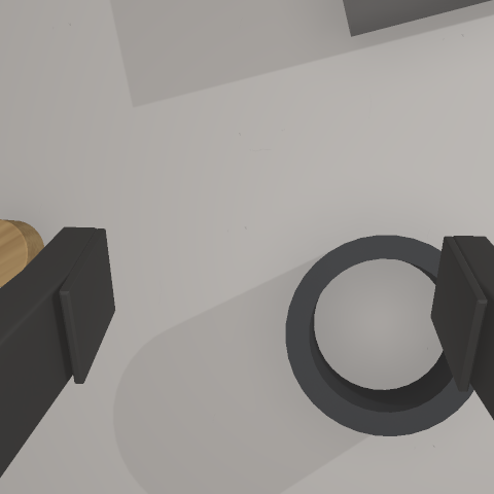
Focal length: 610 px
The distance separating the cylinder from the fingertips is 273 mm.
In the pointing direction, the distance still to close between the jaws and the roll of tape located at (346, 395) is 129 mm.
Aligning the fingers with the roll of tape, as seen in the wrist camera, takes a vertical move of 148 mm down.
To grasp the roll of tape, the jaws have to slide right.
